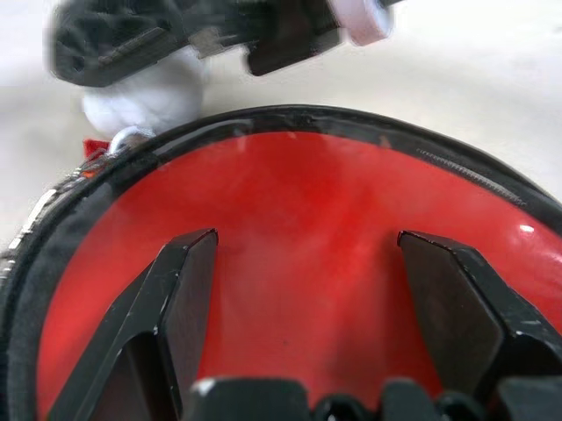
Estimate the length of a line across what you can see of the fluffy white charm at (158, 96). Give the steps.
Real size ~ 5.3 cm
Opposite edges: (92, 124), (205, 77)
Size in the image = sqrt((205 - 92)**2 + (124 - 77)**2) = 122 px
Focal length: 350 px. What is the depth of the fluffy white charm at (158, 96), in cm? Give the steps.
Distance = focal length * real size / size in the image = 350 * 5.3 / 122 = 15.2 cm
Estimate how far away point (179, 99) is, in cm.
15.3
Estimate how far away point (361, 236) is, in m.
0.111
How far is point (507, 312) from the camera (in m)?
0.061
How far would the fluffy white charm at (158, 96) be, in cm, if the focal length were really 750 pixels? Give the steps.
Distance = focal length * real size / size in the image = 750 * 5.3 / 122 = 32.6 cm
